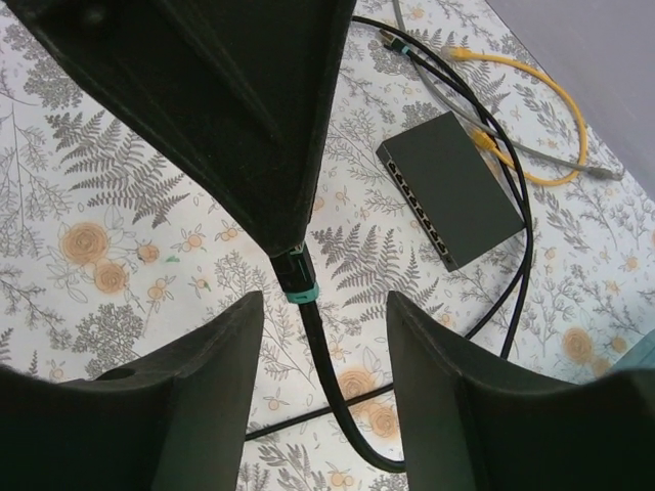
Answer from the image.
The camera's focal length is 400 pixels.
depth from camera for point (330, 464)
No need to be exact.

14 inches

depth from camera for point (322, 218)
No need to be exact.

17 inches

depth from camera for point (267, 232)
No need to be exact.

5 inches

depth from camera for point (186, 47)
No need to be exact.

3 inches

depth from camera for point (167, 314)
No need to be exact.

15 inches

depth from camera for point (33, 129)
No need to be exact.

15 inches

